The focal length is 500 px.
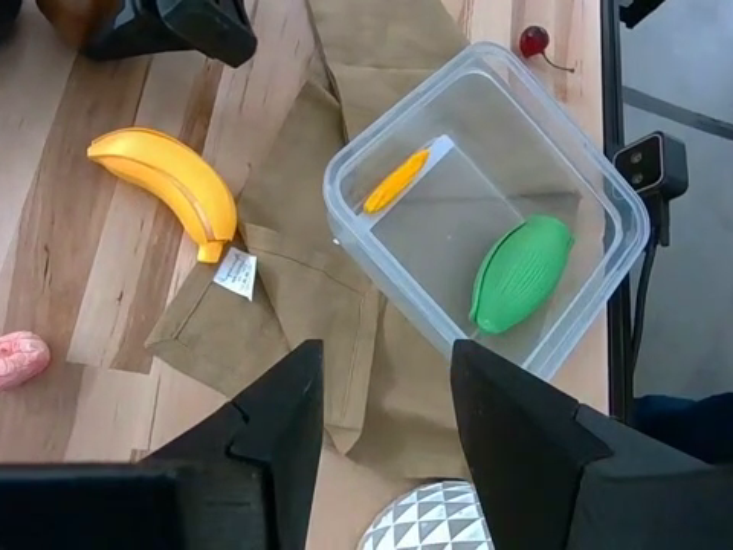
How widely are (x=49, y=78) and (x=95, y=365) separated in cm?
17.9

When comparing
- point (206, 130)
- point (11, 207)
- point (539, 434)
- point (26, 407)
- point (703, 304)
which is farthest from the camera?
point (703, 304)

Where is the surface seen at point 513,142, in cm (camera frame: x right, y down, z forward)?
(10.5, -9.4, 35.7)

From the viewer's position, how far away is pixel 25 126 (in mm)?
285

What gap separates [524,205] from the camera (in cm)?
38.0

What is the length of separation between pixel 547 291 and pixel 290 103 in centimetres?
21.6

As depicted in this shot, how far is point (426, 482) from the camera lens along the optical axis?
30.7 cm

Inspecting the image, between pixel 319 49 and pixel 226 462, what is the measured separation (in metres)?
0.359

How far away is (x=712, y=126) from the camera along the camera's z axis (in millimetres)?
1893

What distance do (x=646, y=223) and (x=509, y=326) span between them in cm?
11.3

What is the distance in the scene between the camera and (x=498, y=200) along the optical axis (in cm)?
37.6

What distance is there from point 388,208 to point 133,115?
0.175 meters

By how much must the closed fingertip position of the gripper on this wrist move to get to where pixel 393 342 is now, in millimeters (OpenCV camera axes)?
(10, 24, 211)

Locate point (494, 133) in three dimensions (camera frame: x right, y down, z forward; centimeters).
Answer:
(9.2, -10.2, 36.0)

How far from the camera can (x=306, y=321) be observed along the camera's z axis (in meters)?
0.293

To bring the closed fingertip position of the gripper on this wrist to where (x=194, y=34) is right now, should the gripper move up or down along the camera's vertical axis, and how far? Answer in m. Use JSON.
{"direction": "up", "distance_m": 0.140}

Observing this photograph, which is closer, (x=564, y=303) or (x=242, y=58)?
(x=242, y=58)

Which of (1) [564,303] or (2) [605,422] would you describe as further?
(1) [564,303]

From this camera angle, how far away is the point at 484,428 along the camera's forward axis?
0.086m

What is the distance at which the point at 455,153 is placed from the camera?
1.222 feet

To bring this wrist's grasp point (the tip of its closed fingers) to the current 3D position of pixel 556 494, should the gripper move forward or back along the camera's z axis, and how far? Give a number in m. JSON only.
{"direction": "back", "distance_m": 0.045}

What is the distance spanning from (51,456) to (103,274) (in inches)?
3.93

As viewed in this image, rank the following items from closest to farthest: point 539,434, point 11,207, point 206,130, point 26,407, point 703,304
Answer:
1. point 539,434
2. point 26,407
3. point 11,207
4. point 206,130
5. point 703,304

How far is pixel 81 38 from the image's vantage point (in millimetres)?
288

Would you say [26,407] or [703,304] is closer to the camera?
[26,407]

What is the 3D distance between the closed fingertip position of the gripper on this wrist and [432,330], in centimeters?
18.6

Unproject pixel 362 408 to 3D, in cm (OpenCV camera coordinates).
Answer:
(-0.2, 7.9, 29.1)
